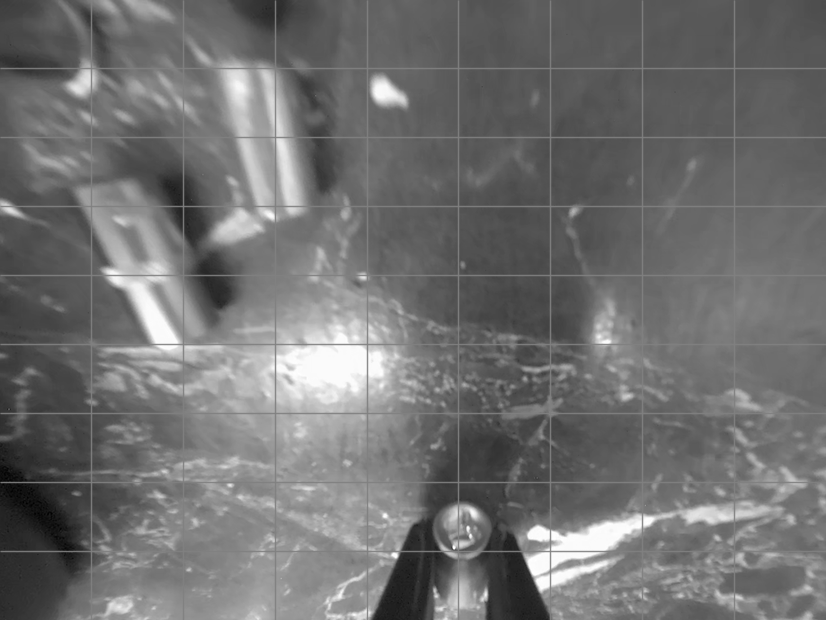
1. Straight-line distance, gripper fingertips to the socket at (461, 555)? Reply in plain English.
0.6 cm from the fingertips.
